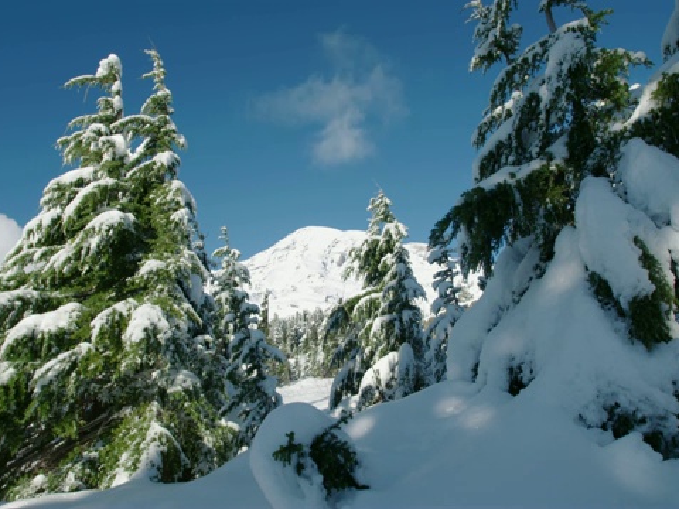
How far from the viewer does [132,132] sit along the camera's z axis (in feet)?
34.6

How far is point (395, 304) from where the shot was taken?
17.5 metres

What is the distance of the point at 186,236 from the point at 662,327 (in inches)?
298

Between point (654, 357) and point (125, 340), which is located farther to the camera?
point (125, 340)

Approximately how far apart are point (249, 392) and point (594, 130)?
17123 millimetres

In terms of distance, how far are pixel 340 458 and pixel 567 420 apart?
2009mm

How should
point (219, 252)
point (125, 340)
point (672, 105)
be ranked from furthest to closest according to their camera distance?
point (219, 252)
point (125, 340)
point (672, 105)

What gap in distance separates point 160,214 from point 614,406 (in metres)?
8.14

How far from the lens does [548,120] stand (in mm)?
5700

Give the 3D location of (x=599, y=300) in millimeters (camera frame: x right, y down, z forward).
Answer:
(2454, 437, 4408)

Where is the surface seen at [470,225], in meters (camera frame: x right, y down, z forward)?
(1.52, -0.34, 5.37)

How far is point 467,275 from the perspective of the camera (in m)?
5.88

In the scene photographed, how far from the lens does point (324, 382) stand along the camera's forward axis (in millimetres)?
73895

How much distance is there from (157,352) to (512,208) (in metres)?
5.78

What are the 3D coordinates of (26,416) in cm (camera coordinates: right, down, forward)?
(-477, 246, 667)

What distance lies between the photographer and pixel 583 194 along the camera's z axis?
4.71m

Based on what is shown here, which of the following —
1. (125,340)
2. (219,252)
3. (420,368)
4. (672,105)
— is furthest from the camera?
(219,252)

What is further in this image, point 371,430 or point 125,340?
point 125,340

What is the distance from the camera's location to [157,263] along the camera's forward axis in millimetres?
8139

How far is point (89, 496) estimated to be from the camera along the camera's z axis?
17.9 feet

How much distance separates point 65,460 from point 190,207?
5278mm

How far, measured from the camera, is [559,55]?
5.40 metres

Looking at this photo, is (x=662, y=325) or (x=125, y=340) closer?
(x=662, y=325)
